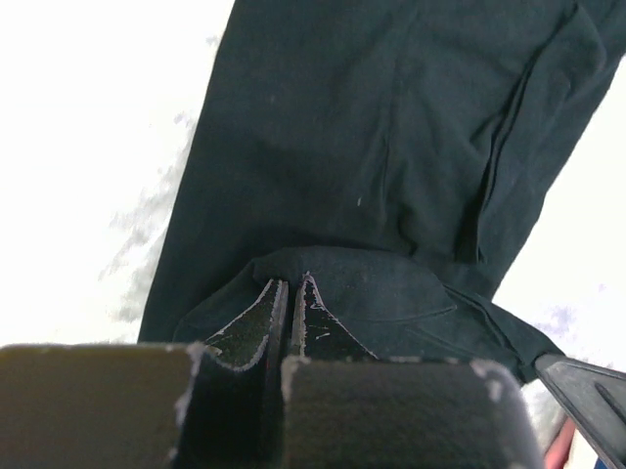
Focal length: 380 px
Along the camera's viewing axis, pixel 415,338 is 243 millimeters out.
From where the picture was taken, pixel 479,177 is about 242 millimeters away.
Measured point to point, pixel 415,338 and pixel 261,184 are 138 millimeters apart.
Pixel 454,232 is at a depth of 256 millimeters.
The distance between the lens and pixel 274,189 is 200 millimeters.
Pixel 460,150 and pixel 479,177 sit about 26 millimeters from each other.
